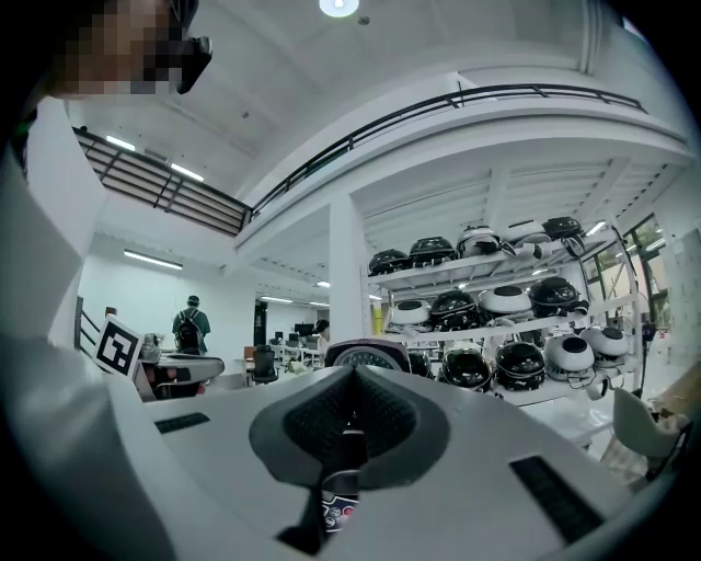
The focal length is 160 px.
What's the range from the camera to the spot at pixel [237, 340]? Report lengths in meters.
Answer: About 3.54 m.
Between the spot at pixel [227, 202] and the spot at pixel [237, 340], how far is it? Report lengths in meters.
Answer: Somewhere around 3.20 m.
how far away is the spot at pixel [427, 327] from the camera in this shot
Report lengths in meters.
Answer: I'd say 1.03 m.
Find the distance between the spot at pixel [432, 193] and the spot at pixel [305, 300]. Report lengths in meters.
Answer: About 5.50 m, straight-line.
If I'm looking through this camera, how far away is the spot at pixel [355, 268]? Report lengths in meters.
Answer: 1.25 m or so.
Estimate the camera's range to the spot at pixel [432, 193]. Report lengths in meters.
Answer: 1.68 m or so.
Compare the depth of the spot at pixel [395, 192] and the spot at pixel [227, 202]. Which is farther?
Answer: The spot at pixel [227, 202] is further.
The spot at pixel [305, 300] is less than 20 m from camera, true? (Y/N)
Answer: Y
